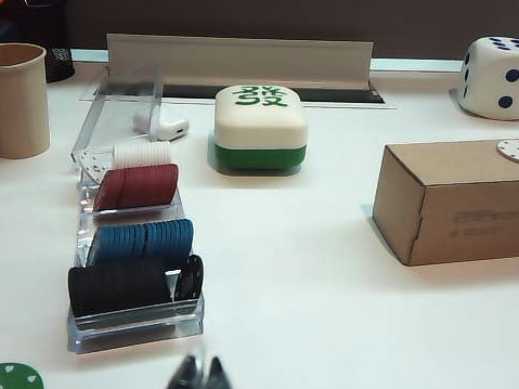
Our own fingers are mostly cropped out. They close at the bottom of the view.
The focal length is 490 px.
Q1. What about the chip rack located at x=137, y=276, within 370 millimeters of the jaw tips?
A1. Yes

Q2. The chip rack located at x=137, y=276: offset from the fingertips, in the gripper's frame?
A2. Left 55 millimeters; down 103 millimeters; forward 151 millimeters

